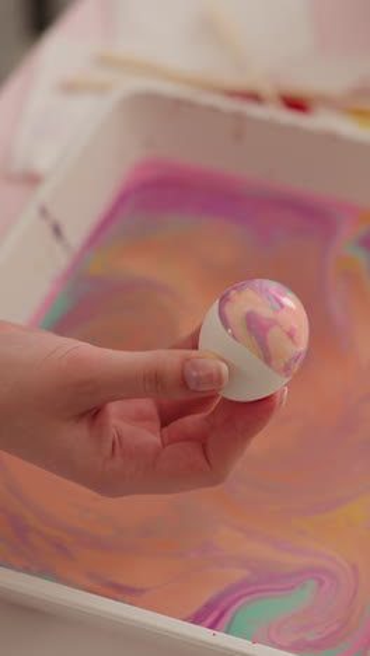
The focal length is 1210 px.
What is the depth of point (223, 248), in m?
0.683
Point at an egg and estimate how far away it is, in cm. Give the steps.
Location: (257, 337)
Edges: (252, 400), (259, 281)
Span in the image = √((259 - 252)² + (400 - 281)²) = 119 px
True span ≈ 4.8 cm
Depth = focal length · true span / span in the image = 1210 · 4.8 / 119 = 48.8 cm
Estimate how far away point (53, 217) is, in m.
0.649
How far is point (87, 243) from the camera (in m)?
0.684
